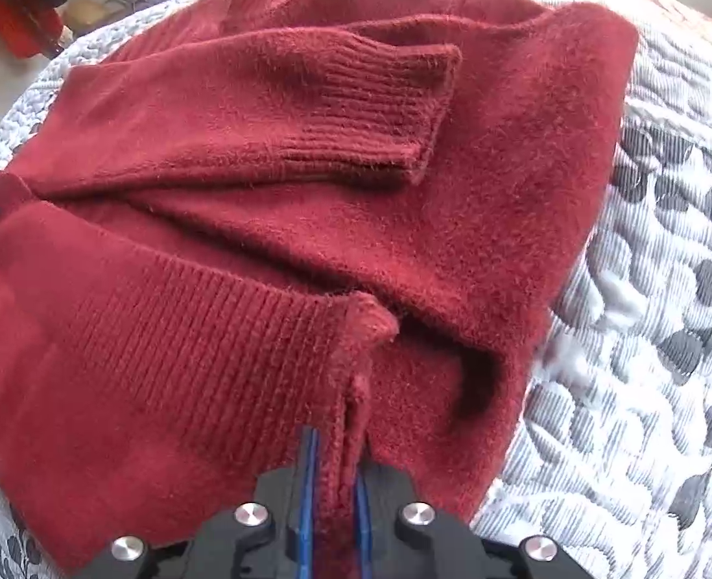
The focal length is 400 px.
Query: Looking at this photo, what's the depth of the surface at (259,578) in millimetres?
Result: 56
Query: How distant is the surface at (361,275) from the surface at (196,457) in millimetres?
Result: 97
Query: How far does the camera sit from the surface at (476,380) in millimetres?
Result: 136
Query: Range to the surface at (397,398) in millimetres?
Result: 140
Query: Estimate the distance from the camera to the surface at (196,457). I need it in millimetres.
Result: 139
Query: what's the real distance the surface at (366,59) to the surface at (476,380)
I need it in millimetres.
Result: 159
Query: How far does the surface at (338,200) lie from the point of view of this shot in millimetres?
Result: 171
